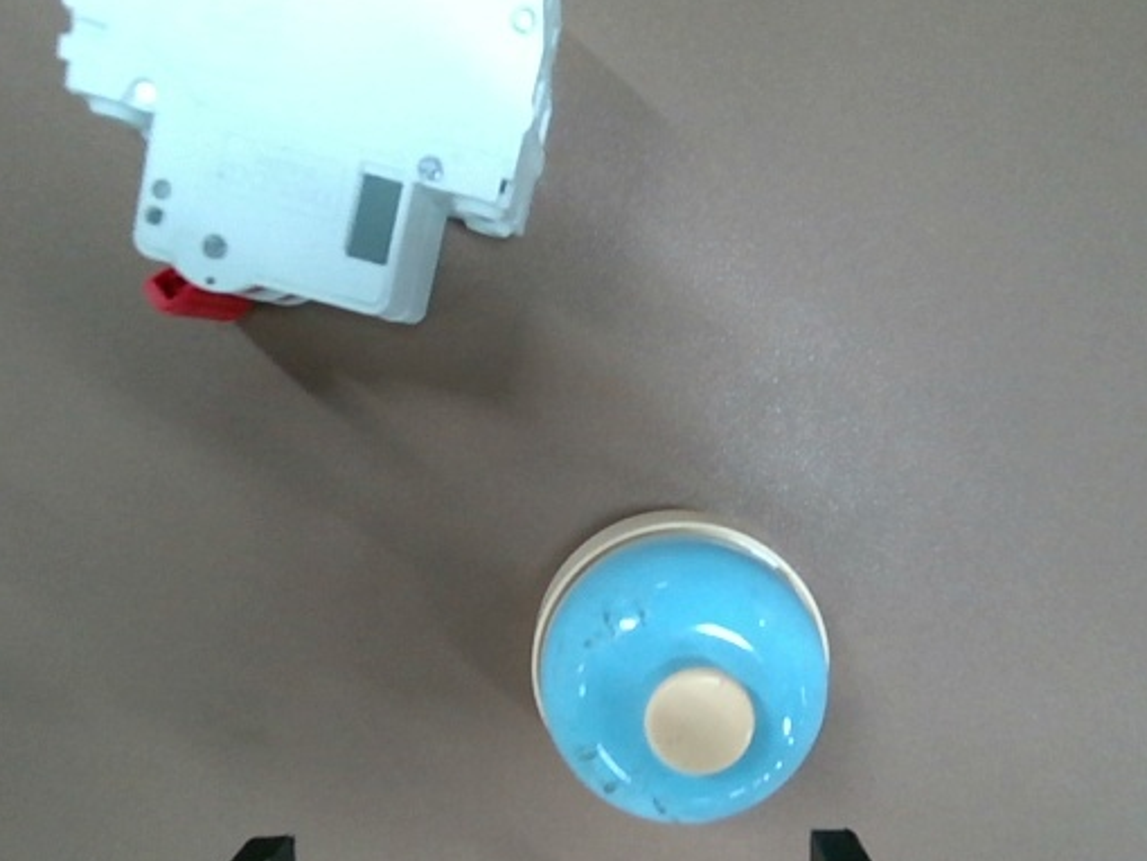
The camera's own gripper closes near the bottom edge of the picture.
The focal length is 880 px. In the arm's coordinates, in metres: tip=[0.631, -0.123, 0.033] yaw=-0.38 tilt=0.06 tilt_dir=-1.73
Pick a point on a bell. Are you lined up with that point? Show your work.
Bell: pixel (679, 697)
Spot straight below the gripper: (560, 759)
Error right in the image ≈ 0.024 m
Error up in the image ≈ 0.029 m
Image right, in the arm's axes = (cos(yaw), sin(yaw)) = (cos(-0.38), sin(-0.38)) = (0.929, -0.371)
Image up, in the arm's axes = (-sin(yaw), cos(yaw)) = (0.371, 0.929)
Move = error right × image right + error up × image up = 0.024 × (0.929, -0.371) + 0.029 × (0.371, 0.929) = (0.033, 0.018) m
Target = tip + move = (0.631, -0.123) + (0.033, 0.018) = (0.664, -0.105) m
Distance to move = √(0.033² + 0.018²) = 0.038 m
Lined up (within 0.02 m)? 0.038 ≥ 0.02, so no
